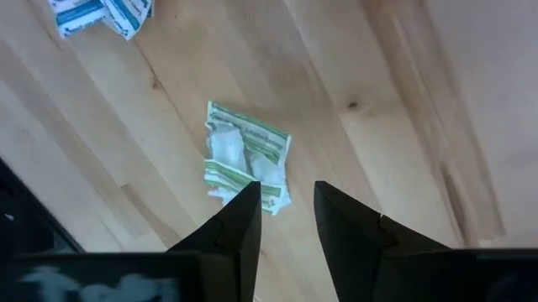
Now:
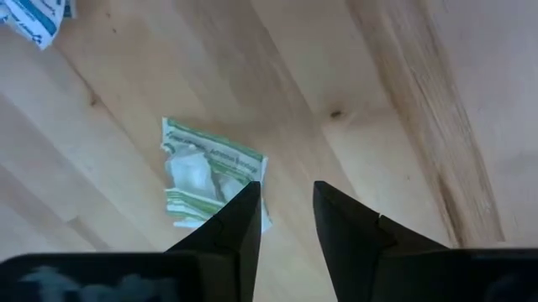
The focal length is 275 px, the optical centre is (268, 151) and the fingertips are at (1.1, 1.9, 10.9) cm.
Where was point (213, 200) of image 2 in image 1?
[243, 173]
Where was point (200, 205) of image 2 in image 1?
[232, 175]
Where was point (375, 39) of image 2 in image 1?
[387, 43]
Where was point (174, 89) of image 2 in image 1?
[220, 77]
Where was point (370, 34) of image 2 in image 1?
[383, 38]
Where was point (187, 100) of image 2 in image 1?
[229, 87]
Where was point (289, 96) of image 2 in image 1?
[314, 88]
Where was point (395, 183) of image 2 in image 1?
[403, 170]
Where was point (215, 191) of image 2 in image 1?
[245, 165]
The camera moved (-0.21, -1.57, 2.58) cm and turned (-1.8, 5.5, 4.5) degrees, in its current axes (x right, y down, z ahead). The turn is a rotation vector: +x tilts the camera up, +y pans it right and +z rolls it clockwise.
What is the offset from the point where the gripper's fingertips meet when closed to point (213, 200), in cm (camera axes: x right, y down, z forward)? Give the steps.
Match in image 1: (243, 173)
Lens distortion: small
With the camera's turn undone = (243, 173) rotated by (1.8, -5.5, -4.5) degrees = (218, 168)
Shift in y = 168 − 200 = -32 px
Pixels from centre = 168 − 151 = 17 px
Depth = (focal length × move down − pixels from centre × move ahead) ÷ shift = (275 × (-1.57) − 17 × 2.58) ÷ (-32) = (-431.75 − 43.86) ÷ (-32) = -475.61 ÷ (-32) = 14.9 cm
Right of the camera = (x − centre x) × depth ÷ focal length = (213 − 268) × 14.9 ÷ 275 = -3.0 cm
Down from the camera = (y − centre y) × depth ÷ focal length = (200 − 151) × 14.9 ÷ 275 = 2.7 cm
From the fingertips = (right, down, depth) − fingertips = (-3.0, 2.7, 14.9) − (1.1, 1.9, 10.9) = (-4.1, 0.8, 4.0) cm
Would the fingertips close on that exact spot? no
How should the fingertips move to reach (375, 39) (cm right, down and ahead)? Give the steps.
Match in image 1: (387, 43)
Lens distortion: small
With the camera's turn undone = (387, 43) rotated by (1.8, -5.5, -4.5) degrees = (349, 29)
Shift in x = 349 − 375 = -26 px
Pixels from centre = 349 − 268 = 81 px
Depth = (focal length × move right − pixels from centre × move ahead) ÷ shift = (275 × (-0.21) − 81 × 2.58) ÷ (-26) = (-57.75 − 208.98) ÷ (-26) = -266.73 ÷ (-26) = 10.3 cm
Right of the camera = (x − centre x) × depth ÷ focal length = (375 − 268) × 10.3 ÷ 275 = 4.0 cm
Down from the camera = (y − centre y) × depth ÷ focal length = (39 − 151) × 10.3 ÷ 275 = -4.2 cm
From the fingertips = (right, down, depth) − fingertips = (4.0, -4.2, 10.3) − (1.1, 1.9, 10.9) = (2.9, -6.1, -0.6) cm
Would the fingertips close on that exact spot? no
